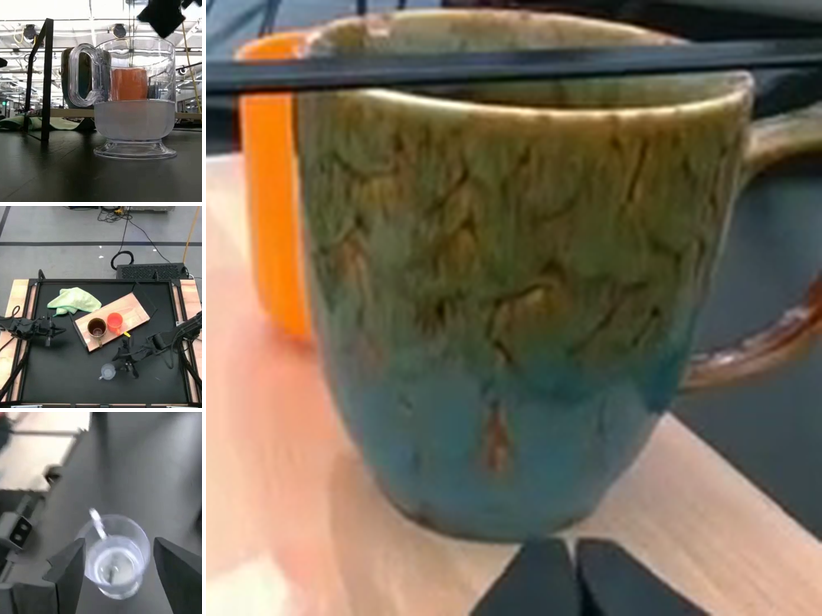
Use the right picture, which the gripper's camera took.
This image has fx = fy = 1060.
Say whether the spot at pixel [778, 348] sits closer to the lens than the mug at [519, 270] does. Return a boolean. false
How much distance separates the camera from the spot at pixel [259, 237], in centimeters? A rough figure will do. 36cm
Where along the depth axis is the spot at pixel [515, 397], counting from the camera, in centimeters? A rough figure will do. 23cm
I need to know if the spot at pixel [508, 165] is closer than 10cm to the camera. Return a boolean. false
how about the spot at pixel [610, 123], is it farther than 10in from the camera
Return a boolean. false
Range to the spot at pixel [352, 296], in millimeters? 236mm
